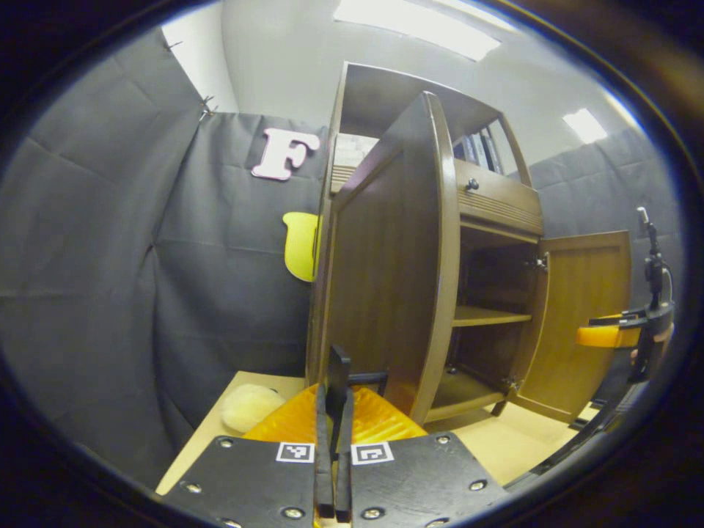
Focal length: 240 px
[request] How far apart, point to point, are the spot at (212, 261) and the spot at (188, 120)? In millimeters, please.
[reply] 800 mm.
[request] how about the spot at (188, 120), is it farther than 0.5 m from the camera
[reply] Yes.
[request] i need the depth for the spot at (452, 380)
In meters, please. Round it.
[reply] 0.67 m.
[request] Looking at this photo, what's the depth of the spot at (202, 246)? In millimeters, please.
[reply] 757 mm.
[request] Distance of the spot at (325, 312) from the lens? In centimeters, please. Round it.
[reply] 37 cm.
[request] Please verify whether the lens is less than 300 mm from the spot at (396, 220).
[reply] Yes.
